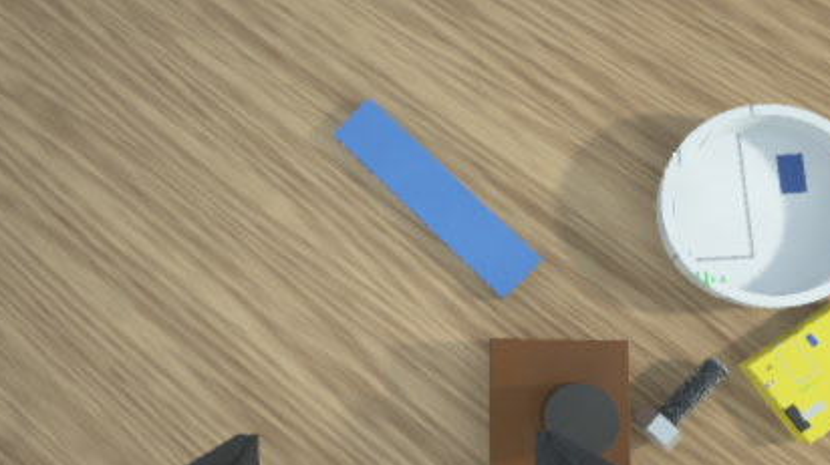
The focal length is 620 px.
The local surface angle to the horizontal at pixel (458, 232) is 1 deg.
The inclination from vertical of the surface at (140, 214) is 90 deg.
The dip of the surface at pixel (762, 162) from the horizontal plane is 0 deg.
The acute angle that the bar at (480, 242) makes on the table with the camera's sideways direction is 45 deg.
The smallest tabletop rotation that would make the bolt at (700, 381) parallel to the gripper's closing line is 44 deg.
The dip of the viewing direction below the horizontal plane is 76 deg.
